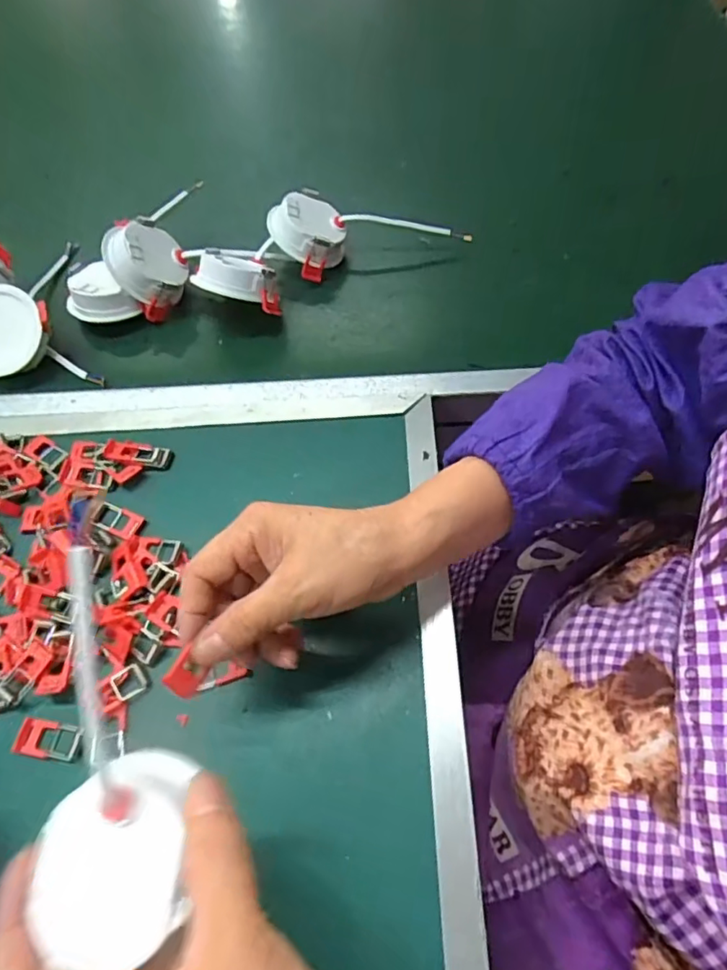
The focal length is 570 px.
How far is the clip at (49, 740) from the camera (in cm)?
31.4
